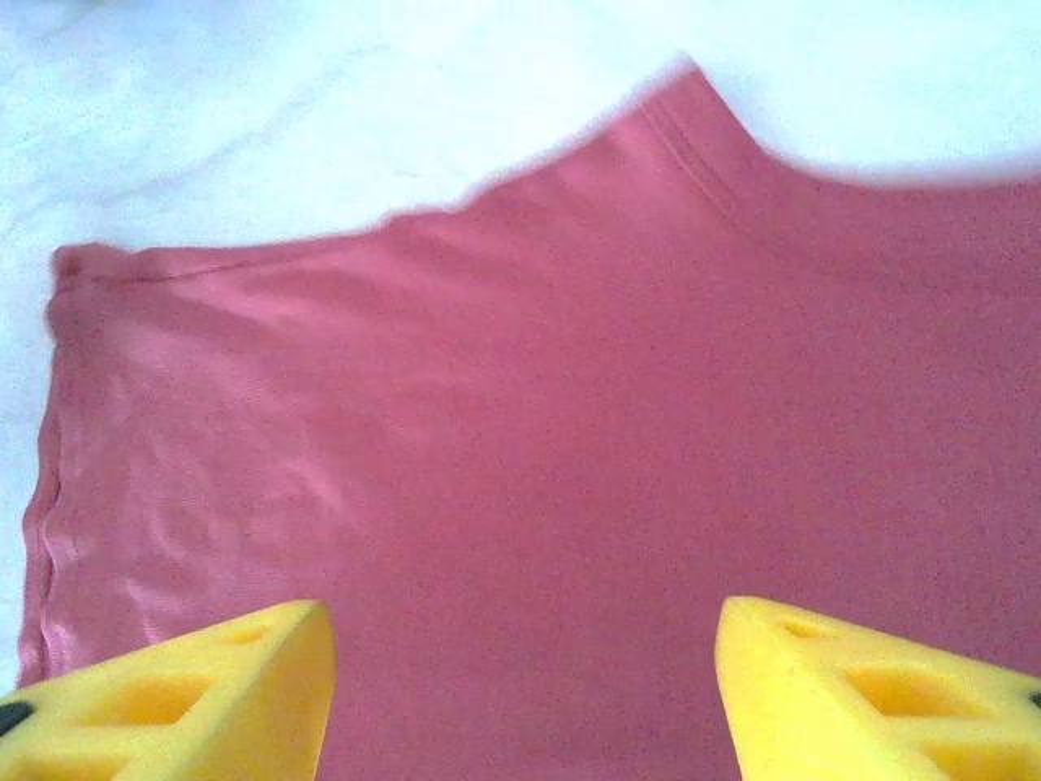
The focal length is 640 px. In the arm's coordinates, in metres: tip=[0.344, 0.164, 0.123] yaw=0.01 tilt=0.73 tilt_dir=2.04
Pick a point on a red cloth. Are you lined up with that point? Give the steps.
Red cloth: at (685, 373)
Where the gripper would land if lowered vertically: (654, 568)
Error right in the picture ≈ 0.012 m
Error up in the picture ≈ 0.059 m
Picture right, in the arm's axes = (cos(yaw), sin(yaw)) = (cos(0.01), sin(0.01)) = (1.000, 0.010)
Picture up, in the arm's axes = (-sin(yaw), cos(yaw)) = (-0.010, 1.000)
Move = error right × picture right + error up × picture up = 0.012 × (1.000, 0.010) + 0.059 × (-0.010, 1.000) = (0.011, 0.059) m
Goal = tip + move = (0.344, 0.164) + (0.011, 0.059) = (0.355, 0.223) m
Distance to move = √(0.011² + 0.059²) = 0.060 m
Lined up (within 0.02 m)? 0.060 ≥ 0.02, so no
